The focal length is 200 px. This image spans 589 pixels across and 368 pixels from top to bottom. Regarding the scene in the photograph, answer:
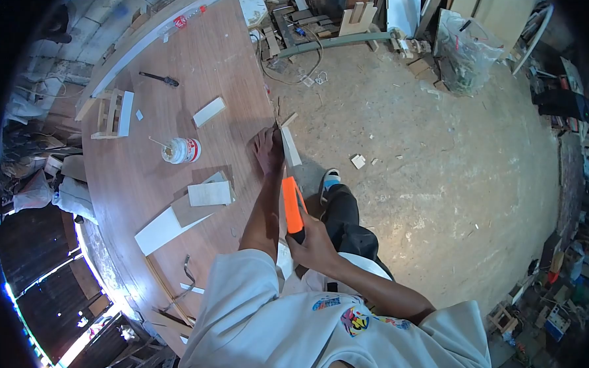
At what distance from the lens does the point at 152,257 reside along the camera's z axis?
72.2 centimetres

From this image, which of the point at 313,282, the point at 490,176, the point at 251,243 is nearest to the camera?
the point at 251,243

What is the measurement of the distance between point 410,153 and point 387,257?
81.1cm

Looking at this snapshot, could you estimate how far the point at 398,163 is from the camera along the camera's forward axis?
1.287 meters

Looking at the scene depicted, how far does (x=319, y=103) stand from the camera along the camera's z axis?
1.297 meters

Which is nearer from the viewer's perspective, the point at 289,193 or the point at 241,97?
the point at 289,193

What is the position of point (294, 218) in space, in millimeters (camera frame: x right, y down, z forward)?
(0, 56, 328)

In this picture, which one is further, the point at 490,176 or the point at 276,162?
the point at 490,176

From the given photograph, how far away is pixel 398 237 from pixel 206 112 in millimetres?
1485

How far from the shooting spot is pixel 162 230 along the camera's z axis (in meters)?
0.665

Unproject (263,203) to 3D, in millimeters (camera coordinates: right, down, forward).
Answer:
(-69, 43, 442)

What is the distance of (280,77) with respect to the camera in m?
1.304

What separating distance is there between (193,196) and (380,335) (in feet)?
2.037

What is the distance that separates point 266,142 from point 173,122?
1.292 feet

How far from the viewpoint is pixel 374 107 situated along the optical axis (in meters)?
1.262

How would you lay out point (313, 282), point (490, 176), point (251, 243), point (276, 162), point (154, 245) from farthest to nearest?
point (490, 176) → point (154, 245) → point (276, 162) → point (313, 282) → point (251, 243)

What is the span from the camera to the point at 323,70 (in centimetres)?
125.1

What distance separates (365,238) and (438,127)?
128.3 centimetres

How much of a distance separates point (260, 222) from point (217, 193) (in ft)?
0.886

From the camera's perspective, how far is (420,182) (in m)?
1.286

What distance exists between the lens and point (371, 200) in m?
1.341

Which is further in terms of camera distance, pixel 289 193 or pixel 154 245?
pixel 154 245

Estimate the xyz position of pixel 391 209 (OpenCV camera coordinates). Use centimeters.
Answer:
(70.4, 18.3, 134.7)
